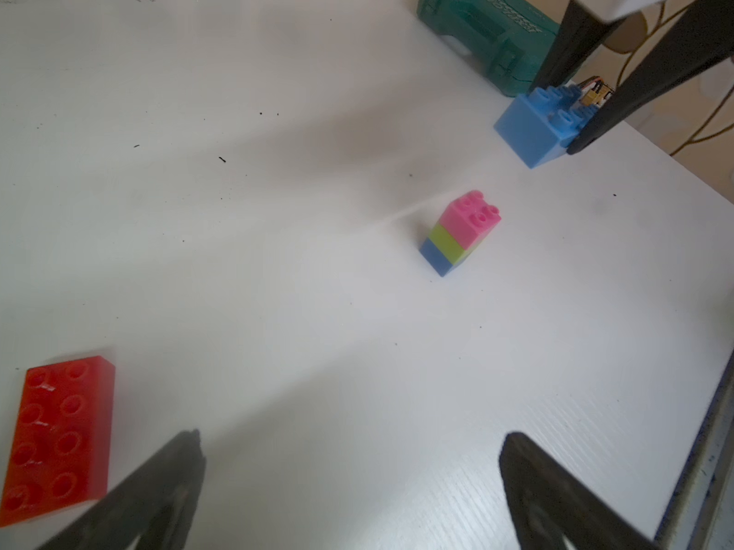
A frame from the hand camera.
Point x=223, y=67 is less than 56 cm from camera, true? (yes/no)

Yes.

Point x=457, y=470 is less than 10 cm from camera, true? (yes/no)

No.

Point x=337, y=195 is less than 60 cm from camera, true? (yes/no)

Yes.

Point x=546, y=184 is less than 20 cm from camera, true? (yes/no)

No.

